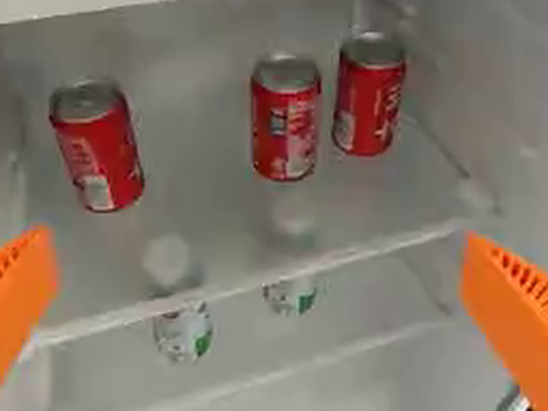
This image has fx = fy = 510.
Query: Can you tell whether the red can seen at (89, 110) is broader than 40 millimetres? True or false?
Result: True.
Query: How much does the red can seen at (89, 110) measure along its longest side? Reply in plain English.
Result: That's around 105 millimetres.
